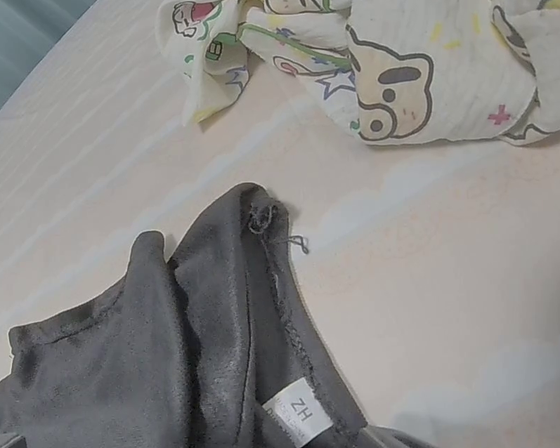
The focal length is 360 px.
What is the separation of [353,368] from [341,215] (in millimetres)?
61

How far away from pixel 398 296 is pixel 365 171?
5.6 centimetres

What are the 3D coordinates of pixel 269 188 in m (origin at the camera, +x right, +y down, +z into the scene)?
(-0.005, -0.017, 0.180)

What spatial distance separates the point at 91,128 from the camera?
0.361 metres

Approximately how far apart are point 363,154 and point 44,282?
0.262m

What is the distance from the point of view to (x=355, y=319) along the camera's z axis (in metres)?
0.131

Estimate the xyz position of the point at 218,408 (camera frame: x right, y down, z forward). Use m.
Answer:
(-0.019, 0.063, 0.115)

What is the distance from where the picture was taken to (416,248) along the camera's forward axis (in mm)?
133

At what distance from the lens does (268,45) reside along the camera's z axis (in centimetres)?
18.6

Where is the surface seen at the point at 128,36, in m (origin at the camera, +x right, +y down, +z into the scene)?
(-0.206, -0.280, 0.470)

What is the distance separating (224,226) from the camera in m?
0.149

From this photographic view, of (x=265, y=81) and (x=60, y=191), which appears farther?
(x=60, y=191)

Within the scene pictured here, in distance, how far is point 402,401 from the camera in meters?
0.111

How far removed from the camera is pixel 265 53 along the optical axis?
200 millimetres

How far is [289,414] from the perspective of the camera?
116mm

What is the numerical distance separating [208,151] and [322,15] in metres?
0.102

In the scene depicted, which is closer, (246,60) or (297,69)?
(297,69)

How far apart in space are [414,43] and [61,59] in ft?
2.944

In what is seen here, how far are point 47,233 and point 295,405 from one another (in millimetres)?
294

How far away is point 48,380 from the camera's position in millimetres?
177

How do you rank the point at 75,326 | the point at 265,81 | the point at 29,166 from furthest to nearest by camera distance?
the point at 29,166
the point at 265,81
the point at 75,326

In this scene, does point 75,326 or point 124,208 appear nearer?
point 75,326

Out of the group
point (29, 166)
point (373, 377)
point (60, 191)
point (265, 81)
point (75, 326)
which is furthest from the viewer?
point (29, 166)
